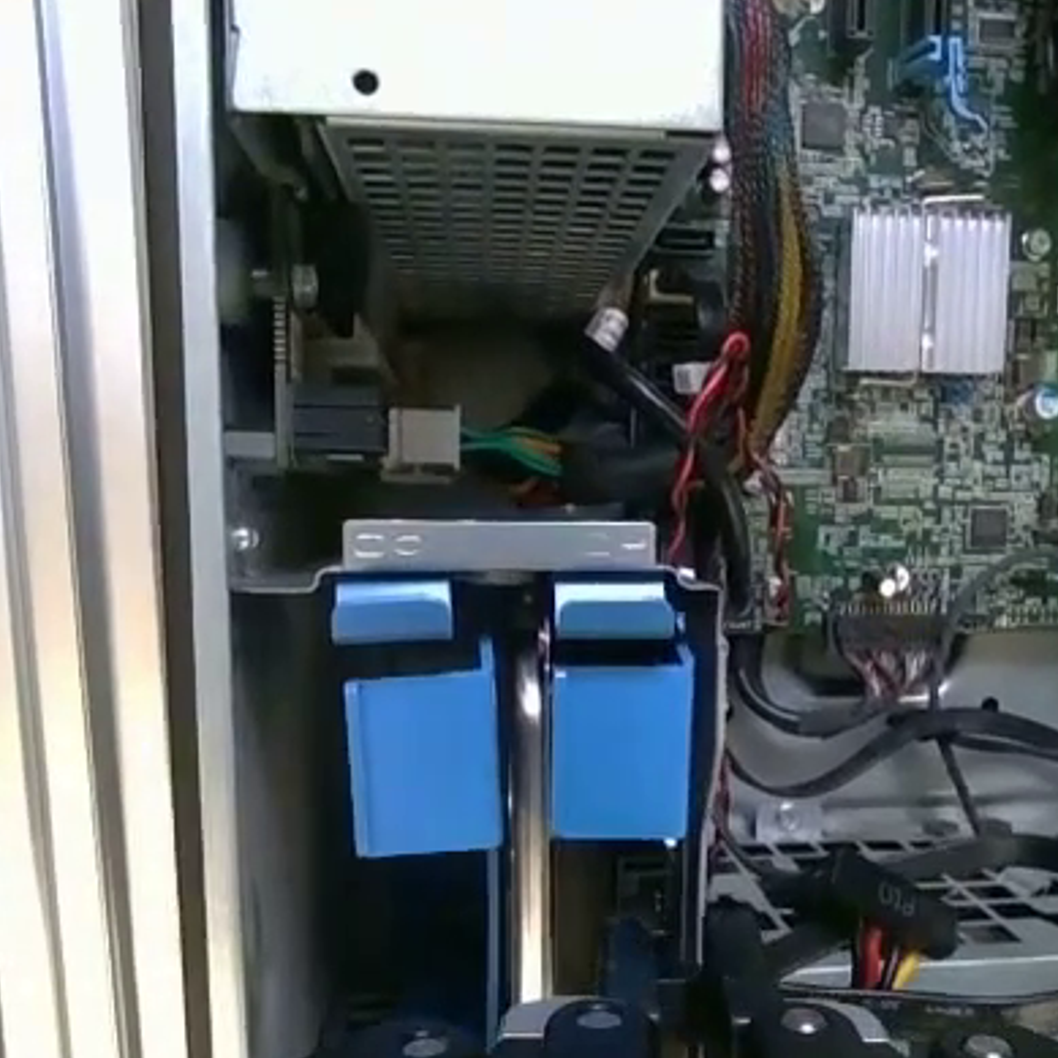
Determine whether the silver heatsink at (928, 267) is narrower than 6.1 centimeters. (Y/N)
Y.

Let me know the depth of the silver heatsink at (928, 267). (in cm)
28.7

